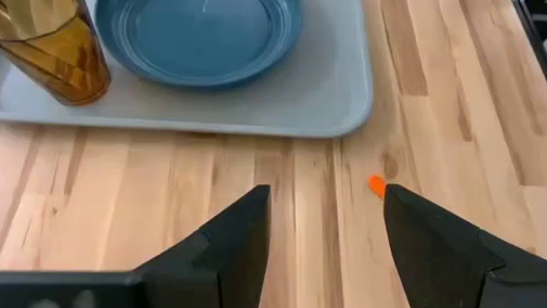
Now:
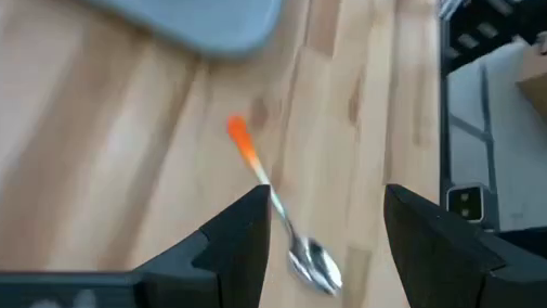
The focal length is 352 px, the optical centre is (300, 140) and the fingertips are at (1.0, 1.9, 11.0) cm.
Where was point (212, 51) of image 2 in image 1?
[338, 134]
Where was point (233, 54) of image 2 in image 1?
[353, 129]
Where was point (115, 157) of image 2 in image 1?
[306, 239]
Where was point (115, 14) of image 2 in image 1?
[265, 136]
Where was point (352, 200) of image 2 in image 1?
[496, 207]
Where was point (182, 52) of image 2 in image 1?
[318, 143]
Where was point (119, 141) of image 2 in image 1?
[304, 226]
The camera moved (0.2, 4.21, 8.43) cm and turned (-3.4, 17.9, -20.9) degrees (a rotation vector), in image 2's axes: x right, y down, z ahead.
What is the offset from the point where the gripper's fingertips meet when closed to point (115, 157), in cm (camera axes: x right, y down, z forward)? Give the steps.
In image 1: (306, 239)
Lens distortion: small
With the camera's turn undone = (306, 239) rotated by (3.4, -17.9, 20.9) degrees = (162, 197)
Disparity in x = 162 − 115 = 47 px
Pixels from centre = 162 − 300 = -138 px
Depth = (focal length × move right − pixels from centre × move ahead) ÷ disparity = (352 × 0.2 − (-138) × 8.43) ÷ 47 = (70.4 − (-1163.34)) ÷ 47 = 1233.74 ÷ 47 = 26.2 cm
Right of the camera = (x − centre x) × depth ÷ focal length = (115 − 300) × 26.2 ÷ 352 = -13.8 cm
Down from the camera = (y − centre y) × depth ÷ focal length = (157 − 140) × 26.2 ÷ 352 = 1.3 cm
Offset = (right, down, depth) − fingertips = (-13.8, 1.3, 26.2) − (1.0, 1.9, 11.0) = (-14.8, -0.6, 15.2) cm
Would the fingertips close on that exact spot? no
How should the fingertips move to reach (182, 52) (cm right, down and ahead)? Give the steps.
In image 1: (318, 143)
Lens distortion: small
With the camera's turn undone = (318, 143) rotated by (3.4, -17.9, 20.9) degrees = (210, 108)
Disparity in y = 108 − 52 = 56 px
Pixels from centre = 108 − 140 = -32 px
Depth = (focal length × move down − pixels from centre × move ahead) ÷ disparity = (352 × 4.21 − (-32) × 8.43) ÷ 56 = (1481.92 − (-269.76)) ÷ 56 = 1751.68 ÷ 56 = 31.3 cm
Right of the camera = (x − centre x) × depth ÷ focal length = (182 − 300) × 31.3 ÷ 352 = -10.5 cm
Down from the camera = (y − centre y) × depth ÷ focal length = (52 − 140) × 31.3 ÷ 352 = -7.8 cm
Offset = (right, down, depth) − fingertips = (-10.5, -7.8, 31.3) − (1.0, 1.9, 11.0) = (-11.5, -9.7, 20.3) cm
Would the fingertips close on that exact spot? no
